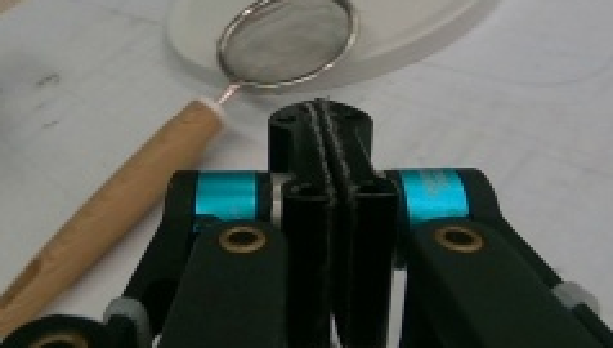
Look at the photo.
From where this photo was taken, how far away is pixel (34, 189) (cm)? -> Roughly 27.3 cm from the viewpoint.
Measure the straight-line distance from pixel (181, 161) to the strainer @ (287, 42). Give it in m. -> About 0.094 m, straight-line.
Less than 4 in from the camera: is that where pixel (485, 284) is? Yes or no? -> Yes.
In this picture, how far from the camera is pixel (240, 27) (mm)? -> Close to 291 mm.
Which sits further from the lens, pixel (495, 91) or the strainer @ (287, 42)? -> Farther: the strainer @ (287, 42)
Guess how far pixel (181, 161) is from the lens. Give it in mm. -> Maybe 231 mm.
